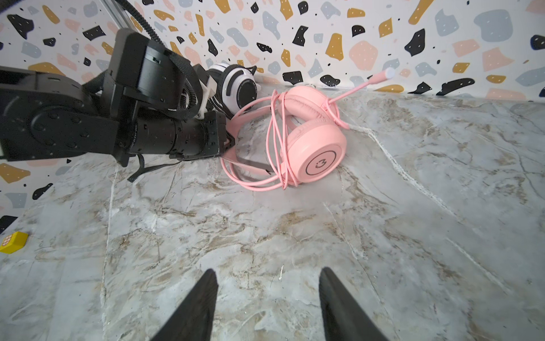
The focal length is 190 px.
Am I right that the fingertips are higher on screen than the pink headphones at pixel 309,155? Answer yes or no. No
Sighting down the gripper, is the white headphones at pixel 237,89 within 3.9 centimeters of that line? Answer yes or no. No
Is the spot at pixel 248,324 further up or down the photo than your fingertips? Down
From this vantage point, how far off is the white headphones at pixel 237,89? ~40.9 centimeters
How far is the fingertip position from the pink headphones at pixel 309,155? ~19.3 centimeters
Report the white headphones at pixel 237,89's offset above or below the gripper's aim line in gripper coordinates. Up 4.6 centimeters
